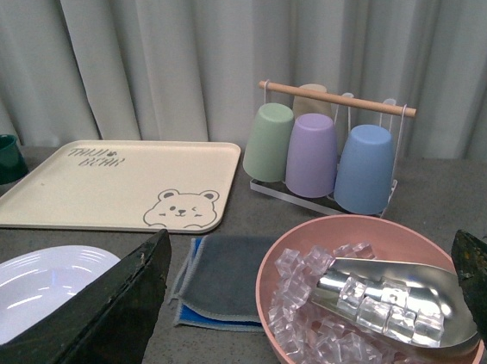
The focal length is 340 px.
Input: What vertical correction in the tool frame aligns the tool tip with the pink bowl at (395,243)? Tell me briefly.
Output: A correction of 203 millimetres down.
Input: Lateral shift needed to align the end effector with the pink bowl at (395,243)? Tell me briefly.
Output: Roughly 125 millimetres right for the pink bowl at (395,243).
